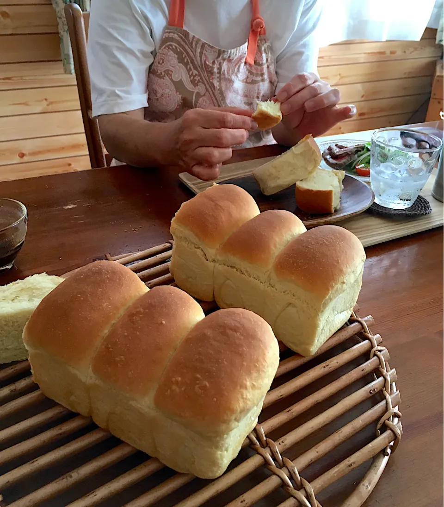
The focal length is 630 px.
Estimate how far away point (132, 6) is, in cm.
88.6
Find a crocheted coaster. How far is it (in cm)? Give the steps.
Location: (405, 212)
Edge pixels: (367, 210), (431, 207)
Span in pixels = √((431 − 367)² + (210 − 207)²) = 64 px
Real span ≈ 8.1 cm
Distance from the camera = focal length × real span / span in pixels = 630 × 8.1 / 64 = 79.7 cm
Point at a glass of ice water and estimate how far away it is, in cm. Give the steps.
Location: (401, 165)
Edge pixels: (385, 206), (415, 130)
Span in pixels = √((415 − 385)² + (206 − 130)²) = 82 px
Real span ≈ 10.3 cm
Distance from the camera = focal length × real span / span in pixels = 630 × 10.3 / 82 = 79.1 cm
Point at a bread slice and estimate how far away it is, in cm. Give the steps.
Location: (288, 166)
Edge pixels: (260, 186), (318, 147)
Span in pixels = √((318 − 260)² + (186 − 147)²) = 70 px
Real span ≈ 9.1 cm
Distance from the camera = focal length × real span / span in pixels = 630 × 9.1 / 70 = 81.9 cm
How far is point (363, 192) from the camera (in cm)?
82.2
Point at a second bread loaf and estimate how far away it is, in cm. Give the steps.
Location: (153, 364)
Edge pixels: (35, 311), (258, 413)
Span in pixels = √((258 − 35)² + (413 − 311)²) = 245 px
Real span ≈ 20.4 cm
Distance from the camera = focal length × real span / span in pixels = 630 × 20.4 / 245 = 52.5 cm
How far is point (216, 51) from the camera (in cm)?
94.3
